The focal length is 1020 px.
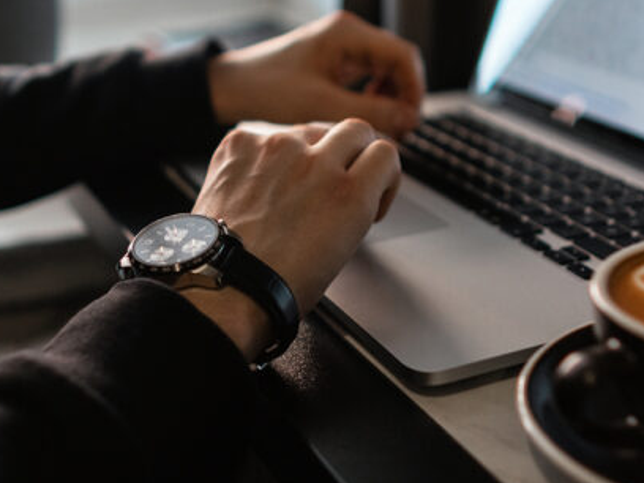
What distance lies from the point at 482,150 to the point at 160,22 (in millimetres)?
906

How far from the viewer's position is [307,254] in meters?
0.57

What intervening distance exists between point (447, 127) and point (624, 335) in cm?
53

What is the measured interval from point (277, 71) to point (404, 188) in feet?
0.57

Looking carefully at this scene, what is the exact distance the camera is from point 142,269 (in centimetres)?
55

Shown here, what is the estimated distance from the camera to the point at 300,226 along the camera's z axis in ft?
1.90

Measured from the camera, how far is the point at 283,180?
61 cm

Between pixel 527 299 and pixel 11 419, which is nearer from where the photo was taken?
pixel 11 419

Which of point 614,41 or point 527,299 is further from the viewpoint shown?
point 614,41

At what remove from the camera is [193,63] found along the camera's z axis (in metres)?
0.88

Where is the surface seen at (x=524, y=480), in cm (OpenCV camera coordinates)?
(9, 10, 44)

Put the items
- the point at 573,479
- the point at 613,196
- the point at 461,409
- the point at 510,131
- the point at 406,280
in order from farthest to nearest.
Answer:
the point at 510,131
the point at 613,196
the point at 406,280
the point at 461,409
the point at 573,479

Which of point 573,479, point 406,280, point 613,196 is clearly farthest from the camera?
point 613,196

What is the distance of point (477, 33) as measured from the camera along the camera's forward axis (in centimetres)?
123

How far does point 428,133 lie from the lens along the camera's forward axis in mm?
889

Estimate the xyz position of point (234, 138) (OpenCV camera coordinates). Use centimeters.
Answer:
(-6, -7, 67)

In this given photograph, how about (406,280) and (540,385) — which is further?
(406,280)

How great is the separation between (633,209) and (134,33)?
3.40 feet

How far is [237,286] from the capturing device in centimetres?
54

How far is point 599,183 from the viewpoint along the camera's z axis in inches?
29.4

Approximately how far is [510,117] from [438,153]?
0.44 ft

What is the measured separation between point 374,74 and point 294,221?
34 centimetres

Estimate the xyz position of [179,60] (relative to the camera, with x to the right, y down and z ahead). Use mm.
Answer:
(-123, -156, 884)
